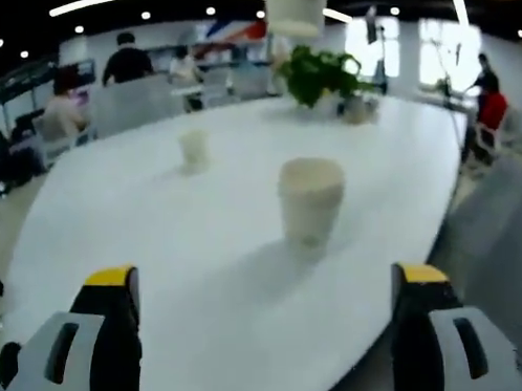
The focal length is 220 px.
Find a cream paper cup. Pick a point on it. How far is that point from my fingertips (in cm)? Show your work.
Where the fingertips would meet: pixel (253, 259), depth ≈ 12.4 cm
Cream paper cup: pixel (311, 199), depth ≈ 20.8 cm
Ahead = object depth − fingertip depth = 20.8 − 12.4 = 8.4 cm
Right of the fingertips ≈ 5.4 cm
Down from the fingertips ≈ -2.5 cm
Distance = √(ahead² + right² + down²) = √(8.4² + 5.4² + (-2.5)²) = 10.3 cm
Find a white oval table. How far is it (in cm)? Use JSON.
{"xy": [162, 230], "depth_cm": 31.2}
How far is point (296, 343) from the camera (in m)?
0.156
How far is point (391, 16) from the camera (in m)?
3.684
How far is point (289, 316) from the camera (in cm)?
18.4
